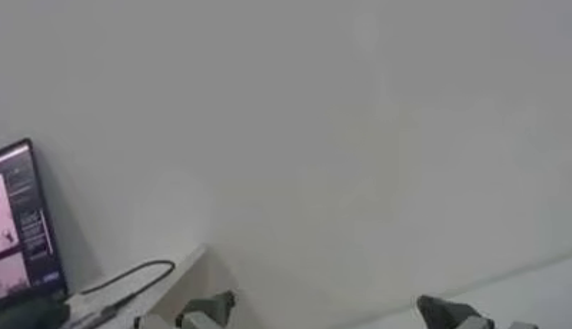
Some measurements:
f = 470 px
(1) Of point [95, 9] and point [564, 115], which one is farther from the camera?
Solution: Point [95, 9] is farther.
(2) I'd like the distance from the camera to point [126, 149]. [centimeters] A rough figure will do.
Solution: 74cm from the camera.
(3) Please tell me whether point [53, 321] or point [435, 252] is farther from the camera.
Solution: The more distant is point [435, 252].
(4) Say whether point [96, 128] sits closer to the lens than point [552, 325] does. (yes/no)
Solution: no
